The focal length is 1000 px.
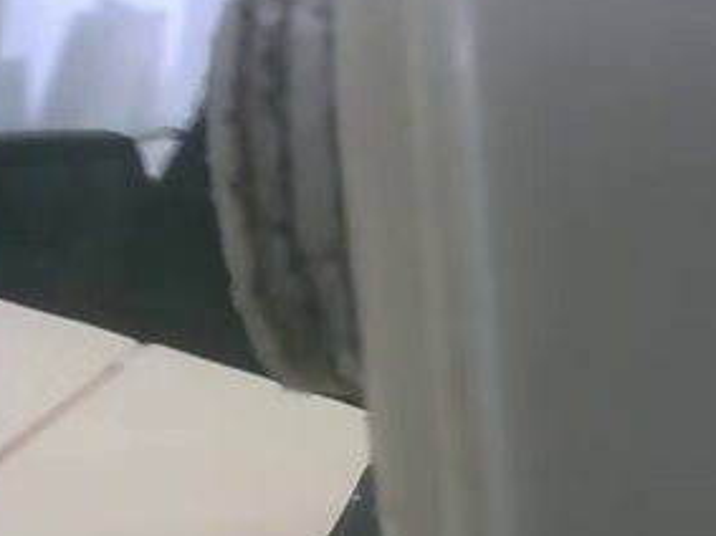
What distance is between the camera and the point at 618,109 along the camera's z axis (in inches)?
2.01

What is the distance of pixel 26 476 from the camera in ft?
1.579

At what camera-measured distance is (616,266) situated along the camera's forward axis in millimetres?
51

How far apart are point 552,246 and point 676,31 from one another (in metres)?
0.012

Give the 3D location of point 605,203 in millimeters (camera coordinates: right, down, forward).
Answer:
(13, -3, 51)

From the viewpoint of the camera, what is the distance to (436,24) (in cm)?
5.2

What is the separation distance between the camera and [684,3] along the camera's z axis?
51 millimetres

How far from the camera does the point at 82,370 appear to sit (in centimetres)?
58.7

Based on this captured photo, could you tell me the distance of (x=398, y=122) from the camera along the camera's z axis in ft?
0.172

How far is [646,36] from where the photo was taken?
5.1 centimetres

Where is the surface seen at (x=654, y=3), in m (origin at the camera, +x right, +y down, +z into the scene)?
(0.015, -0.013, 0.051)

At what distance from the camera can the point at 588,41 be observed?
0.168ft

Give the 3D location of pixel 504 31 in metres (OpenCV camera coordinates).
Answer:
(0.007, -0.012, 0.052)
